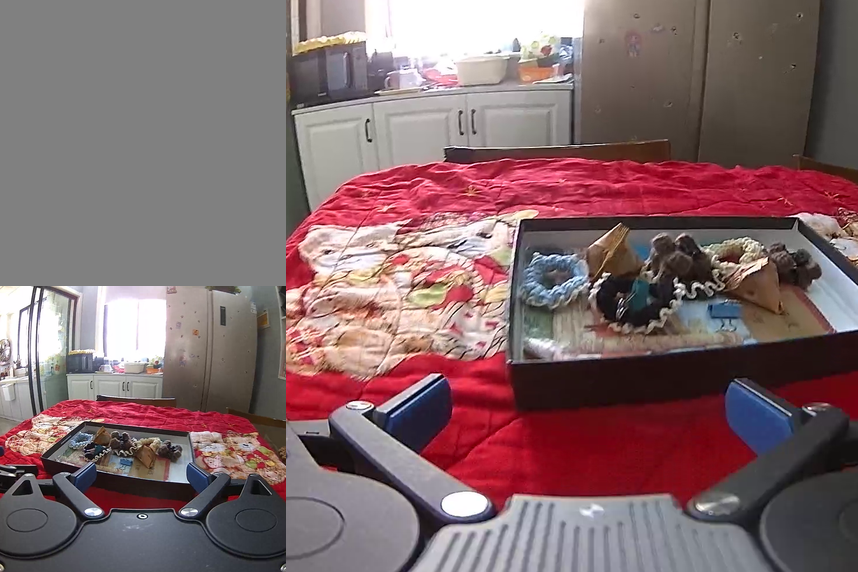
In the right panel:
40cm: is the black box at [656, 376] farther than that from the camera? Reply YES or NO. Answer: NO
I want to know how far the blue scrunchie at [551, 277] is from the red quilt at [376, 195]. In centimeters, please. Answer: 38.1cm
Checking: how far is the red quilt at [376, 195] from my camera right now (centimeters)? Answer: 60.2cm
